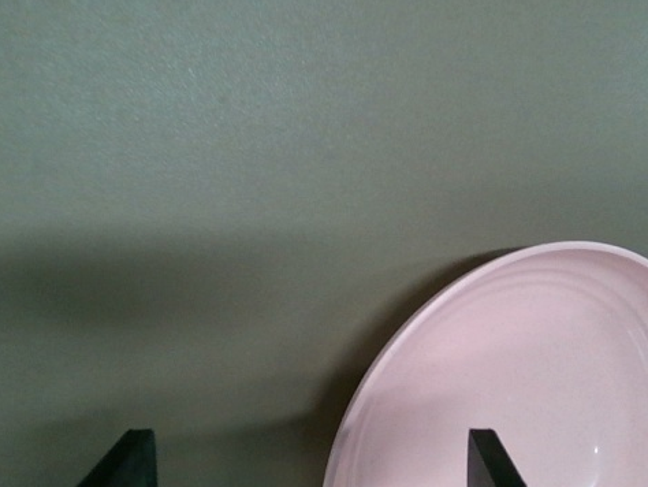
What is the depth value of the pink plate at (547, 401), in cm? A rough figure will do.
Close to 23 cm.

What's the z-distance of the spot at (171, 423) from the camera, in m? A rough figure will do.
That's 0.18 m.

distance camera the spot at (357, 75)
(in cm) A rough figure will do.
The camera is 19 cm from the spot at (357, 75).

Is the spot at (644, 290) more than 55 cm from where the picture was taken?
No

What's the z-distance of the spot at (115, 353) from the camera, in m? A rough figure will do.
The depth is 0.18 m.

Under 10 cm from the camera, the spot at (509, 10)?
No

